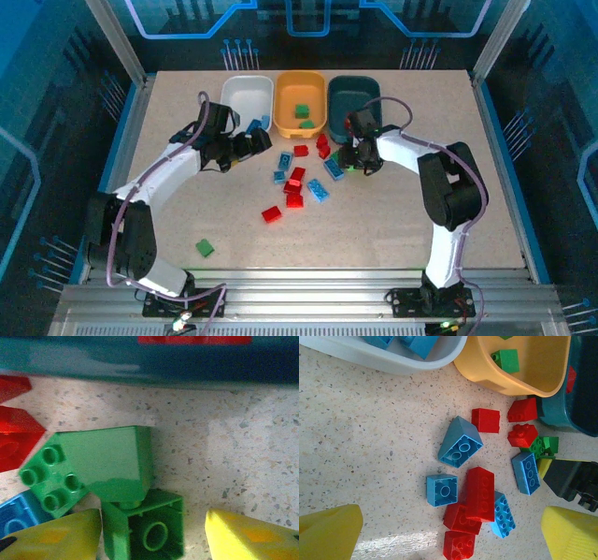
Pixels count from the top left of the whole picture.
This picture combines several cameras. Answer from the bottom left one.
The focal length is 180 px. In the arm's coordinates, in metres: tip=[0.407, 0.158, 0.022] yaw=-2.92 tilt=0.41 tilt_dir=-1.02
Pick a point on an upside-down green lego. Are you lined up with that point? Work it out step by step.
Upside-down green lego: pixel (154, 535)
Going straight down, the gripper lands at: (153, 517)
Error right in the image ≈ 0.002 m
Error up in the image ≈ -0.006 m
Image right, in the arm's axes = (cos(yaw), sin(yaw)) = (cos(-2.92), sin(-2.92)) = (-0.976, -0.220)
Image up, in the arm's axes = (-sin(yaw), cos(yaw)) = (0.220, -0.976)
Move = error right × image right + error up × image up = 0.002 × (-0.976, -0.220) + (-0.006) × (0.220, -0.976) = (-0.003, 0.005) m
Target = tip + move = (0.407, 0.158) + (-0.003, 0.005) = (0.404, 0.163) m
Length of the move = √((-0.003)² + 0.005²) = 0.006 m
Lined up (within 0.02 m)? 0.006 < 0.02, so yes
